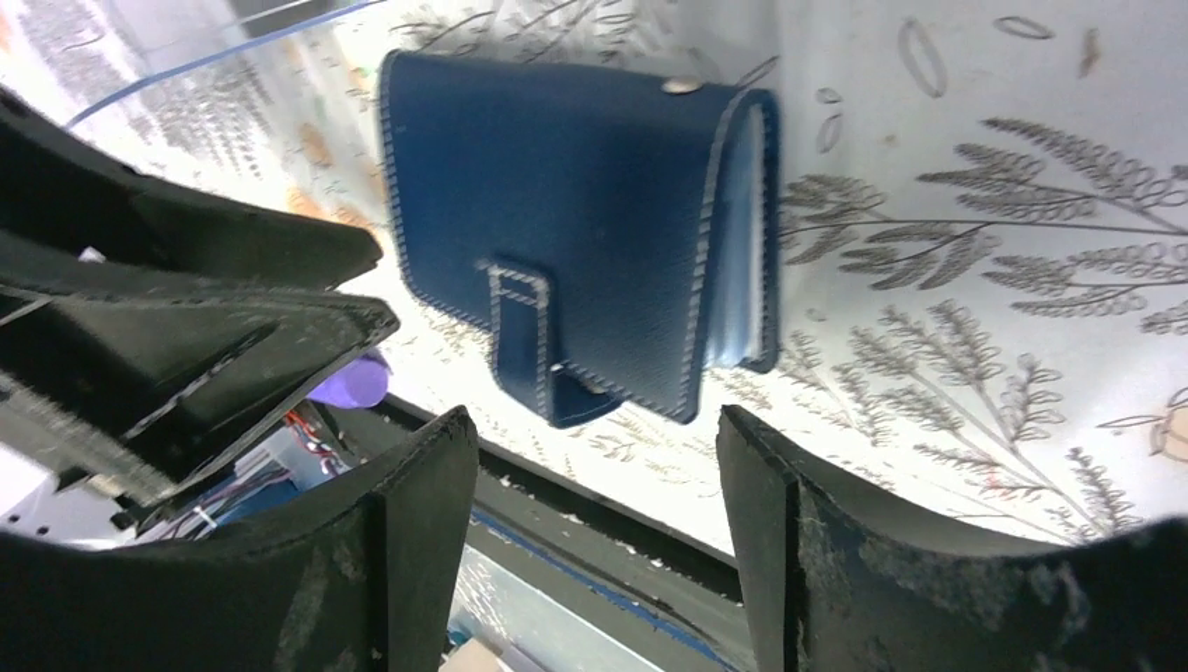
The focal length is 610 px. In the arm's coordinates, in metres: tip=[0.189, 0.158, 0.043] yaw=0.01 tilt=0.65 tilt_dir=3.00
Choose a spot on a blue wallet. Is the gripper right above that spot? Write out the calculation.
Blue wallet: at (583, 178)
Where the gripper would land: (616, 397)
Error right in the picture ≈ -0.015 m
Error up in the picture ≈ 0.052 m
Picture right, in the arm's axes = (cos(yaw), sin(yaw)) = (cos(0.01), sin(0.01)) = (1.000, 0.010)
Picture up, in the arm's axes = (-sin(yaw), cos(yaw)) = (-0.010, 1.000)
Move = error right × picture right + error up × picture up = -0.015 × (1.000, 0.010) + 0.052 × (-0.010, 1.000) = (-0.016, 0.052) m
Goal = tip + move = (0.189, 0.158) + (-0.016, 0.052) = (0.173, 0.210) m
Length of the move = √((-0.016)² + 0.052²) = 0.054 m
Lined up (within 0.02 m)? 0.054 ≥ 0.02, so no
